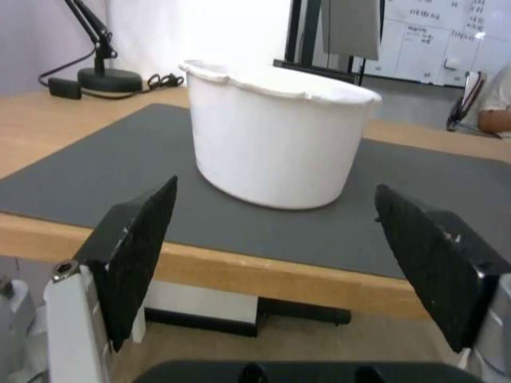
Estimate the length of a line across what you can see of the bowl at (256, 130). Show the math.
True size ≈ 18.5 cm
Edge pixels: (190, 113), (354, 157)
Size in the image = √((354 − 190)² + (157 − 113)²) = 170 px
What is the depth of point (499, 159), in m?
0.599
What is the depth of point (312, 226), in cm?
26.6
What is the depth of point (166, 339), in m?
1.076
